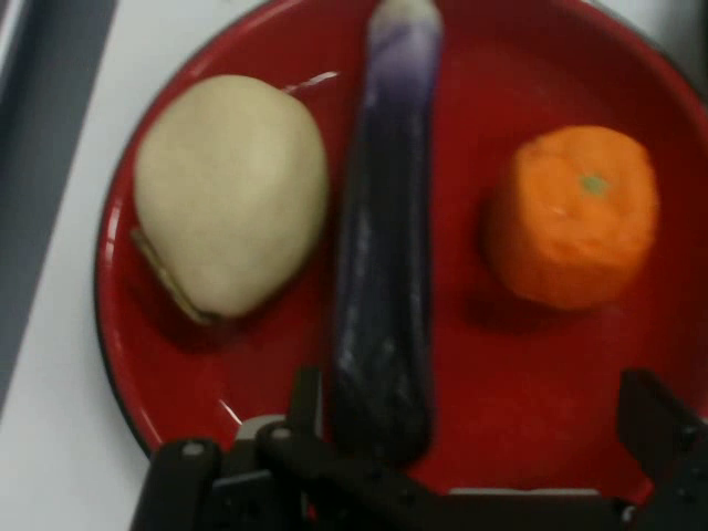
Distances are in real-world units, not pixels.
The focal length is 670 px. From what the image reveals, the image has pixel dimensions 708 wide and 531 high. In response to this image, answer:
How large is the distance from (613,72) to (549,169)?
69 mm

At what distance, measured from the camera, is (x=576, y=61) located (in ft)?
0.906

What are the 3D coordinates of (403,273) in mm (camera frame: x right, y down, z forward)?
(18, 3, 241)

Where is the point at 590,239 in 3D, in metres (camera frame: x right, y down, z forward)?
(0.077, -0.008, 0.219)

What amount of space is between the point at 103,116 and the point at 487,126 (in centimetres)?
18.5

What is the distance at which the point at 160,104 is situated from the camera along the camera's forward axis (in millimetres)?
281

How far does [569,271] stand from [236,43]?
170mm

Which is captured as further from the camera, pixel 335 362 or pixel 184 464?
pixel 335 362

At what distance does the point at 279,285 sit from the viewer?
0.265 meters

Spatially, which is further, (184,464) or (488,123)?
(488,123)

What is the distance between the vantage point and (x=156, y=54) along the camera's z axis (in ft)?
1.100

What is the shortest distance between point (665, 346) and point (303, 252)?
141 mm

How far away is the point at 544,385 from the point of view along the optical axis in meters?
0.258

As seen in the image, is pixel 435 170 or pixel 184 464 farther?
pixel 435 170

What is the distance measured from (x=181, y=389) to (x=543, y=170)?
16.4 cm

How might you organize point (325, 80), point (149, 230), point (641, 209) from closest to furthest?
point (641, 209) → point (149, 230) → point (325, 80)

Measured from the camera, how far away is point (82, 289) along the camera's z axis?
0.306 meters

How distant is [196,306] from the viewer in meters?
0.259

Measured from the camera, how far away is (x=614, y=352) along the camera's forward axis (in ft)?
0.844

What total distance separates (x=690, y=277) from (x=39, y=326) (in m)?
0.273

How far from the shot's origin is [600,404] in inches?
9.95

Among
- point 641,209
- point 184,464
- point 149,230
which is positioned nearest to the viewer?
point 184,464

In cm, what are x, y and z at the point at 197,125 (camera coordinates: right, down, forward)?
(-5.8, -5.2, 24.8)
